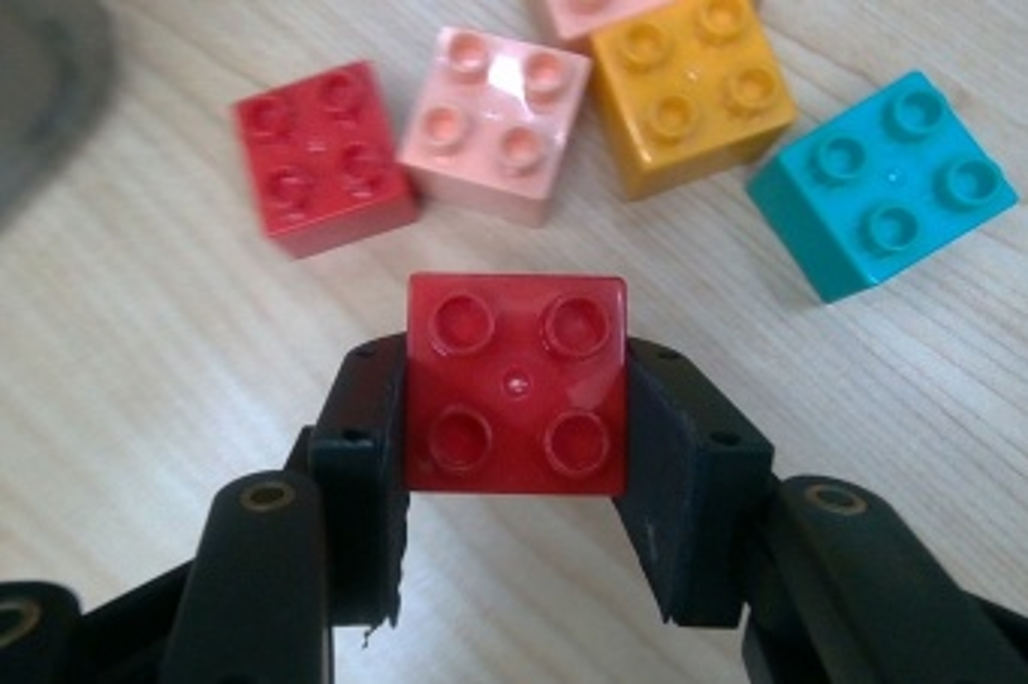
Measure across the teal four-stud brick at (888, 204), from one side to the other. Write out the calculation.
Real span ≈ 3.1 cm
Edges: (837, 119), (921, 258)
Span in the image = √((921 − 837)² + (258 − 119)²) = 162 px
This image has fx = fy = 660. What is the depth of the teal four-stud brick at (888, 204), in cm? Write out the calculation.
Distance = focal length × real span / span in the image = 660 × 3.1 / 162 = 12.6 cm
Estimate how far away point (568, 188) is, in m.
0.150
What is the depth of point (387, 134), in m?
0.136
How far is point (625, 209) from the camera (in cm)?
14.8
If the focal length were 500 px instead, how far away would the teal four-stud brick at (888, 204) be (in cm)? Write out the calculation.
Distance = focal length × real span / span in the image = 500 × 3.1 / 162 = 9.6 cm
